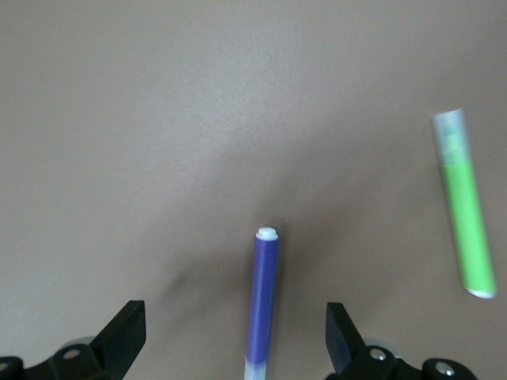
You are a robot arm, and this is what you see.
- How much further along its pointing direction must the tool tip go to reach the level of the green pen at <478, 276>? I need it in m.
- About 0.052 m.
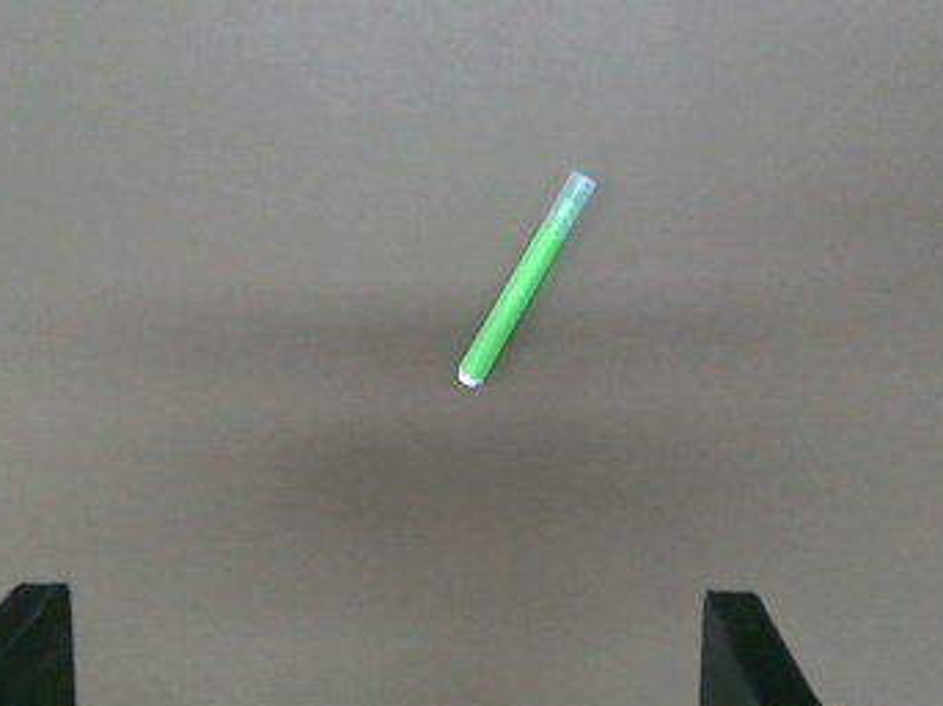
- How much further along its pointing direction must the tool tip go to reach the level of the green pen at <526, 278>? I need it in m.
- About 0.417 m.
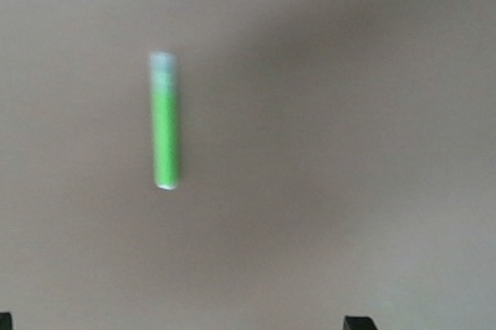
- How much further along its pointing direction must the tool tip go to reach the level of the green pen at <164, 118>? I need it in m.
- About 0.334 m.
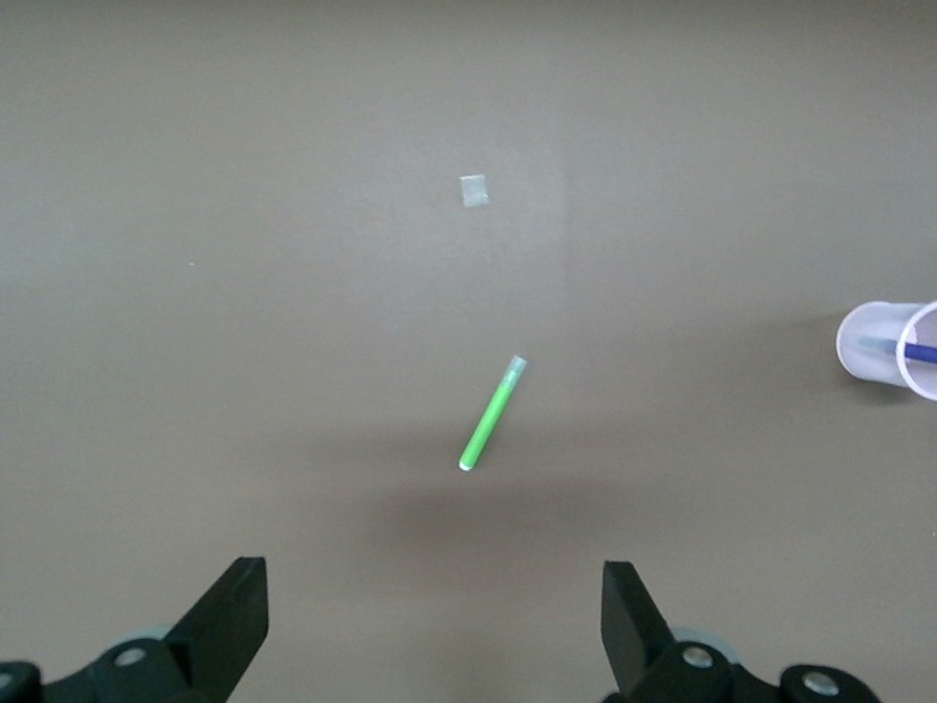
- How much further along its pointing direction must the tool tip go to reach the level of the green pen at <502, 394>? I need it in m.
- About 0.426 m.
